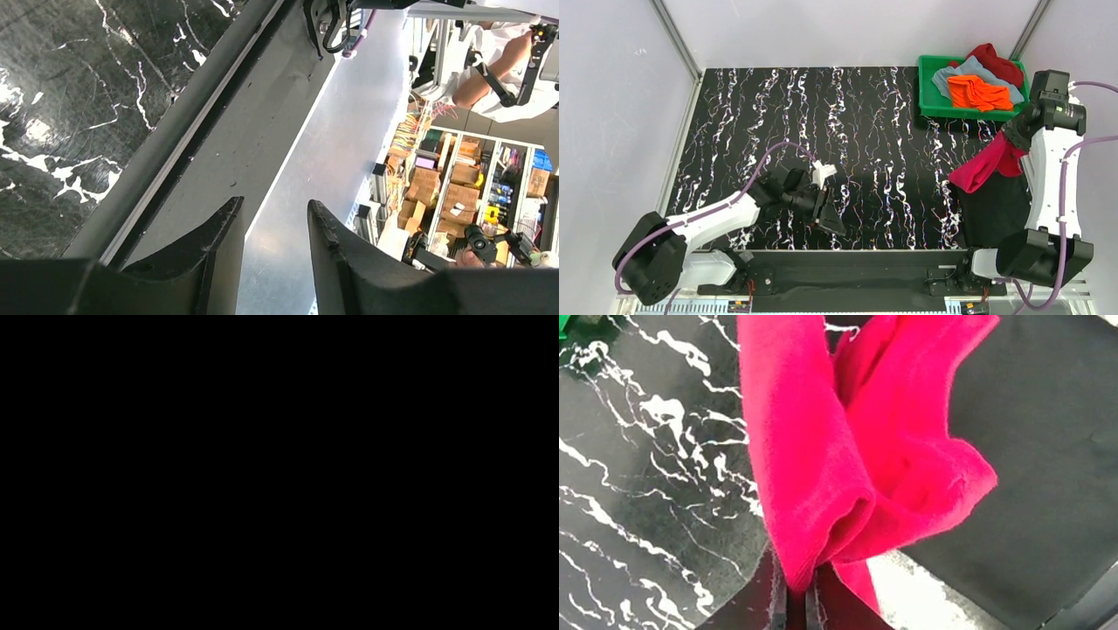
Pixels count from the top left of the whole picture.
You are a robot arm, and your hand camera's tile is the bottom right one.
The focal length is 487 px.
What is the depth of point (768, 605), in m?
0.096
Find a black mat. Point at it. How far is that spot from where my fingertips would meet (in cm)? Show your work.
Where the fingertips would meet: at (796, 555), depth ~ 14.9 cm
Black mat: at (1076, 455), depth ~ 32.1 cm
Ahead = object depth - fingertip depth = 32.1 - 14.9 = 17.2 cm
Right of the fingertips ~ 18.4 cm
Down from the fingertips ~ -4.3 cm
Distance = sqrt(ahead**2 + right**2 + down**2) = sqrt(17.2**2 + 18.4**2 + (-4.3)**2) = 25.6 cm
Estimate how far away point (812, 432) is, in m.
0.137
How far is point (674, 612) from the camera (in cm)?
46.8
